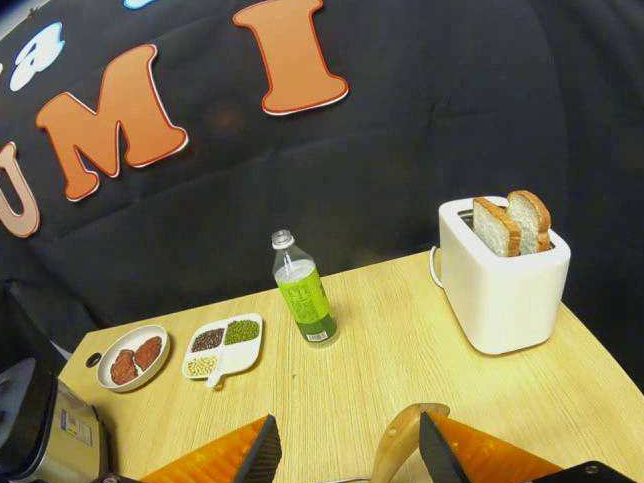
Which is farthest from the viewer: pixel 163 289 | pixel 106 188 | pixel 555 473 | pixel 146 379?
pixel 163 289

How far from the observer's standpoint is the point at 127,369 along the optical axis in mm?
543

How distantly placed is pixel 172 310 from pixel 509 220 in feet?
2.618

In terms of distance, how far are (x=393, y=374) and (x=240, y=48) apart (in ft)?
2.214

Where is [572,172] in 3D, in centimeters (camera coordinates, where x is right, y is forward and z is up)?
(56.6, 56.0, 20.4)

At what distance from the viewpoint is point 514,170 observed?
60.7 centimetres

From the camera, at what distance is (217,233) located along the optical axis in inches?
26.55

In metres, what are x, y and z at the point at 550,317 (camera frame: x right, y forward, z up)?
(0.280, 0.312, -0.098)

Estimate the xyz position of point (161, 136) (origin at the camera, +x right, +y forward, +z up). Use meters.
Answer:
(-0.322, 0.560, 0.247)

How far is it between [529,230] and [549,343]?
182mm

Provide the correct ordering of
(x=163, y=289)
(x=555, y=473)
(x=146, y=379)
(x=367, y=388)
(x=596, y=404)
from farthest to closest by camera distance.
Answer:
(x=163, y=289) > (x=146, y=379) > (x=367, y=388) > (x=596, y=404) > (x=555, y=473)

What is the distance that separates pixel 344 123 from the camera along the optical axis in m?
0.574

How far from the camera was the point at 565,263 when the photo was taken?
27.9 cm

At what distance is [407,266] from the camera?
63.3 cm

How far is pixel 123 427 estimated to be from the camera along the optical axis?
402mm

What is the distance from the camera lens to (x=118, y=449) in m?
0.352

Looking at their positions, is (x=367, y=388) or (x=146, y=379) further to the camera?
(x=146, y=379)

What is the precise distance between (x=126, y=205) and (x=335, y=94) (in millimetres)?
512

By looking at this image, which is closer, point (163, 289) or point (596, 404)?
point (596, 404)

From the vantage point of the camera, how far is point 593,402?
223mm

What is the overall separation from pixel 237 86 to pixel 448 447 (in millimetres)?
643

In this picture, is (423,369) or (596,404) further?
(423,369)

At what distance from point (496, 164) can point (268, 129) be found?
475mm
